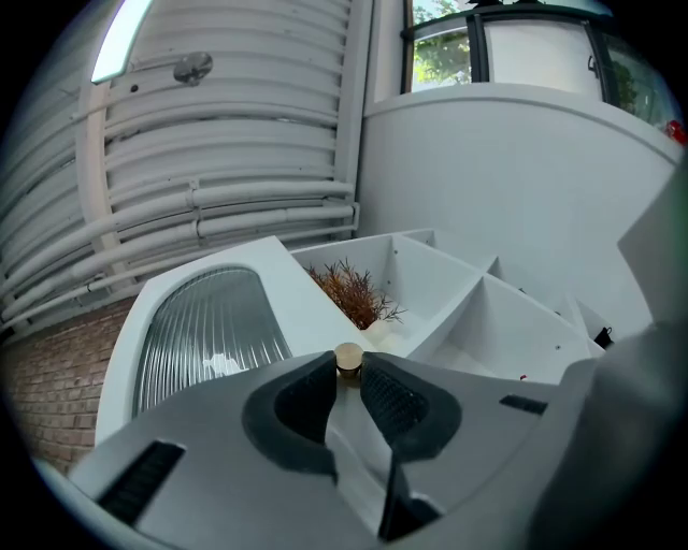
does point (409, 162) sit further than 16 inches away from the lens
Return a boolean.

true

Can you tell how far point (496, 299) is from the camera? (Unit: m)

0.321 metres

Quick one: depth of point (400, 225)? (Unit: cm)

105.1 centimetres

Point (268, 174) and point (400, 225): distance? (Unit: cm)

103.2 centimetres

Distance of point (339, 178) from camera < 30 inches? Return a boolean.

false

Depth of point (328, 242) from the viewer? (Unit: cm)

133.4 centimetres

